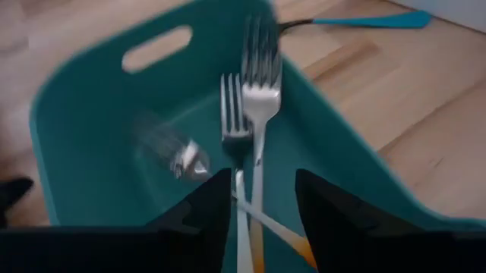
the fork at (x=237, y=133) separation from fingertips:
7 cm.
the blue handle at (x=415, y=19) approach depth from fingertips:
16 cm.
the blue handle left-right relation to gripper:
Right.
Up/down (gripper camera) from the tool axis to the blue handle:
Up.
